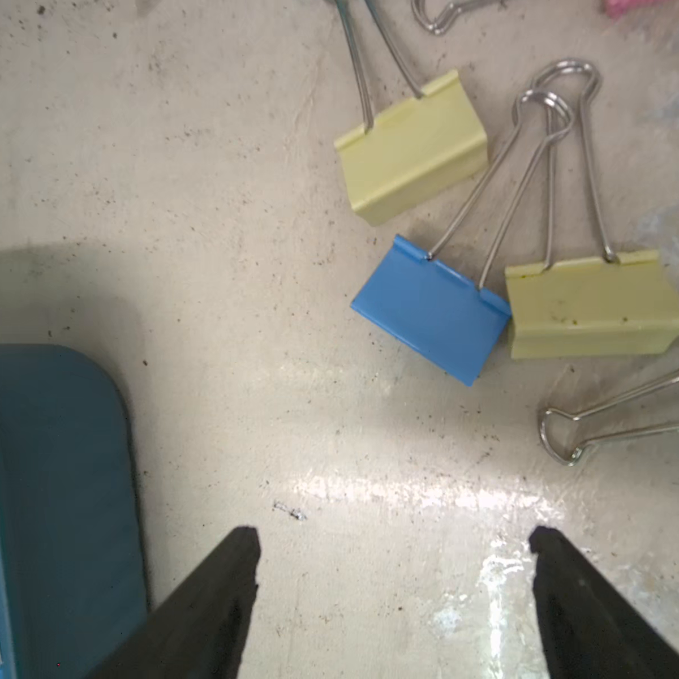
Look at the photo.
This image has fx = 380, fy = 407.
**Question:** right of the claw: the pale yellow folding binder clip at [602, 305]? Return JSON.
**Answer:** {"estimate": true}

**Question:** How far is the pale yellow folding binder clip at [602, 305] in front of your fingers, counting only the direction they point? (in centimeters) Return JSON.
**Answer:** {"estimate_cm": 5.1}

**Question:** What vertical offset, in the gripper frame, lies between the pale yellow folding binder clip at [602, 305] and the gripper's approach axis? (in centimeters) Return JSON. Count down as positive.
**Answer:** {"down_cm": -4.2}

